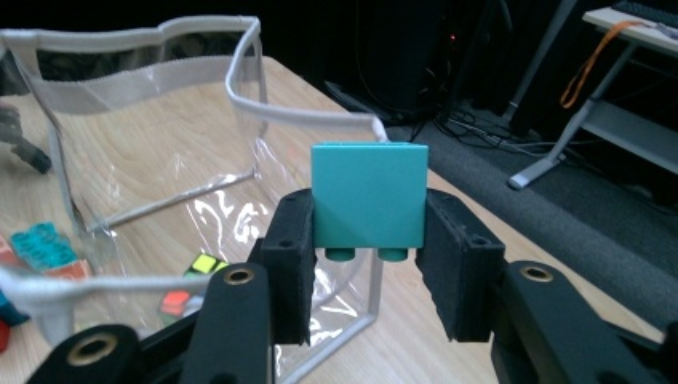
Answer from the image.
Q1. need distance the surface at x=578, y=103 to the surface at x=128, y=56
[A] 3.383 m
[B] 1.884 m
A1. B

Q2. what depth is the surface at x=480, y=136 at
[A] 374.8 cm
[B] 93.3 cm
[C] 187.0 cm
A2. C

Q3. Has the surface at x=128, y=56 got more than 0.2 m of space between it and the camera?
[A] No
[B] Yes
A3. B

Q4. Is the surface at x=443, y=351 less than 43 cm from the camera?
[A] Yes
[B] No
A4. A

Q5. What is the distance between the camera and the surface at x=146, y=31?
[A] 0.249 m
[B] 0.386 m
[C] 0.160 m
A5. A

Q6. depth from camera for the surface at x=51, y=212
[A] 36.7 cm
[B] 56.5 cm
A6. A

